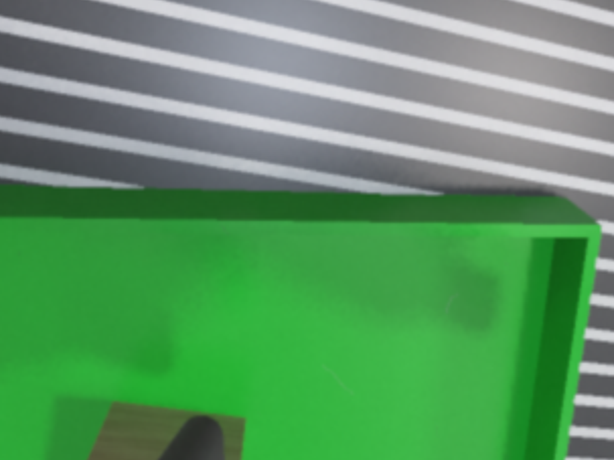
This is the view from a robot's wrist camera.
Find the distance between the point at (463,357) and the tray located at (290,337). In mm, please. Format: JSON
=> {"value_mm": 47}
Tell me how far into the scene the tray located at (290,337) sits, measured from the camera. In mm, please. Format: JSON
=> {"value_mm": 179}
what is distance of the point at (499,371) to the camera
In mm, please. Format: JSON
=> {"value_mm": 185}
